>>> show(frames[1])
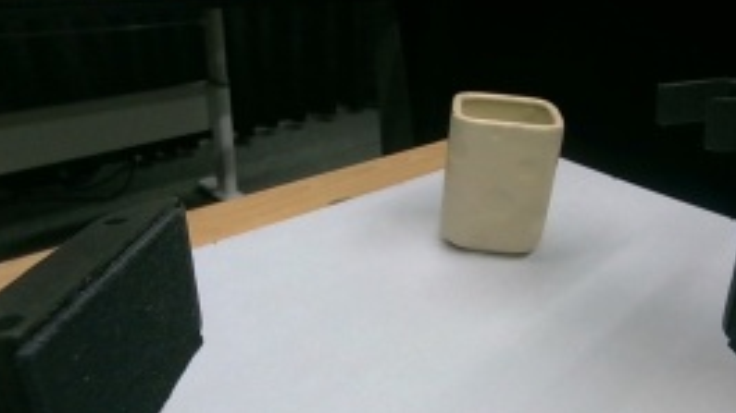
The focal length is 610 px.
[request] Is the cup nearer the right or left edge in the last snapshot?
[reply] right
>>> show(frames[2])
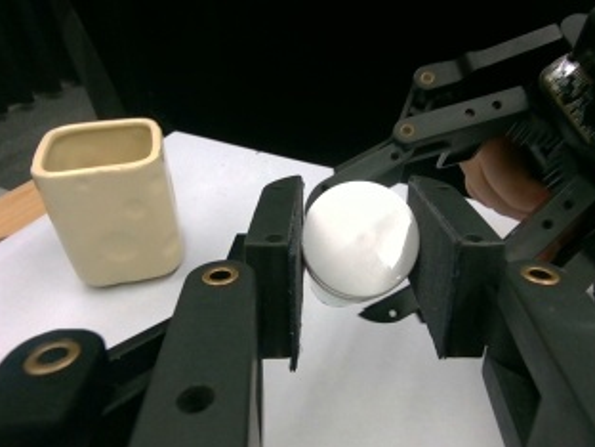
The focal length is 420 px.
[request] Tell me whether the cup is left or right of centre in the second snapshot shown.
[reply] left
